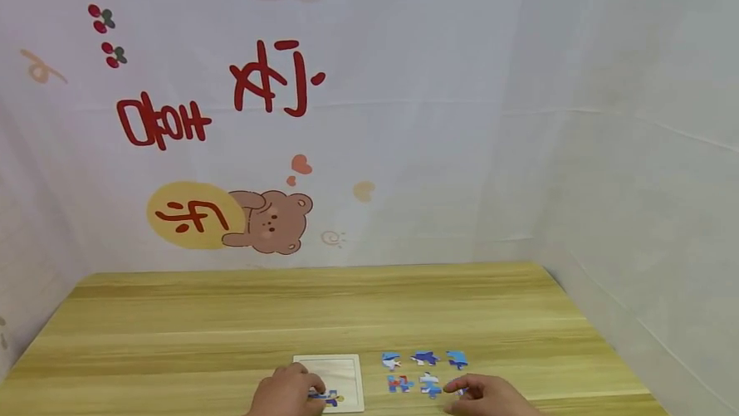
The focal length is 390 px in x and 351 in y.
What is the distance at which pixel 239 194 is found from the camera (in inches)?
27.76

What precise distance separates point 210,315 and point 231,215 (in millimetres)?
213

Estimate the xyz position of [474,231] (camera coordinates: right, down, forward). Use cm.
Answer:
(22.1, 5.6, 83.6)

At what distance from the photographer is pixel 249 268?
81.0 cm

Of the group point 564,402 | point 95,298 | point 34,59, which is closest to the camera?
point 34,59

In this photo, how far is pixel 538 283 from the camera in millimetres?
828

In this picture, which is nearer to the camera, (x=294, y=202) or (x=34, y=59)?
(x=34, y=59)

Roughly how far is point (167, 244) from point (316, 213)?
1.005 ft

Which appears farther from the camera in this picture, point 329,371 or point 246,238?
point 246,238

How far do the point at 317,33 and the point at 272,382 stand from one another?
553 mm

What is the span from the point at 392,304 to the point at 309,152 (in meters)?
0.356

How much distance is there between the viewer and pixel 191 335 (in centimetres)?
64.0

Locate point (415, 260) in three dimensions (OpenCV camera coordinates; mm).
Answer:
(102, 130, 857)

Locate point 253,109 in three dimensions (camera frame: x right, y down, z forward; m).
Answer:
(-0.184, -0.172, 0.622)

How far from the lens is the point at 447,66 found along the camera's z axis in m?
0.673

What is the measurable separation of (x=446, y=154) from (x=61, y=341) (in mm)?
775

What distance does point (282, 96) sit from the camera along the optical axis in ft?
2.052

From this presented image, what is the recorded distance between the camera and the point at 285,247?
795mm

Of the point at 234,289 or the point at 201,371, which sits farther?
the point at 234,289

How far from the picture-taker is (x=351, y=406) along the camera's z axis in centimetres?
54.2

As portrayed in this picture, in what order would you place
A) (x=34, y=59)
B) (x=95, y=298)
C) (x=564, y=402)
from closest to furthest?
1. (x=34, y=59)
2. (x=564, y=402)
3. (x=95, y=298)

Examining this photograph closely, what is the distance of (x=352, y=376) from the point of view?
59.0 centimetres

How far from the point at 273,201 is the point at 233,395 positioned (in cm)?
37.8
